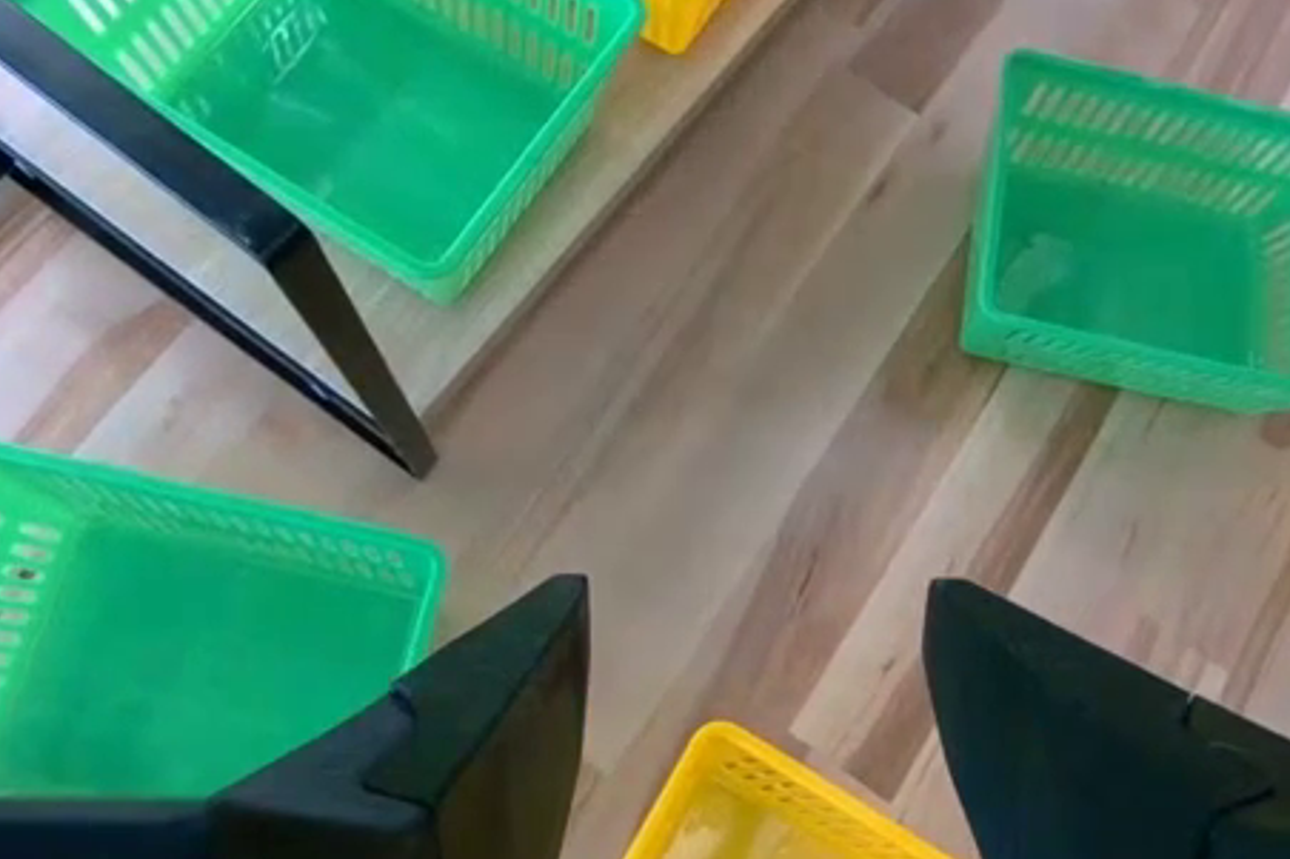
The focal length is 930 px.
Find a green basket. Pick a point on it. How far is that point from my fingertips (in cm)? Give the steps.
Where the fingertips would meet: pixel (777, 623), depth ~ 11.0 cm
Green basket: pixel (1182, 226), depth ~ 39.4 cm
Ahead = object depth - fingertip depth = 39.4 - 11.0 = 28.4 cm
Right of the fingertips ~ 20.1 cm
Down from the fingertips ~ -12.0 cm
Straight-line distance = sqrt(ahead**2 + right**2 + down**2) = sqrt(28.4**2 + 20.1**2 + (-12.0)**2) = 36.8 cm
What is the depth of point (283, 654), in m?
0.32
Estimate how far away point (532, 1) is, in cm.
29.6
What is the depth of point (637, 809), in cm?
31.7
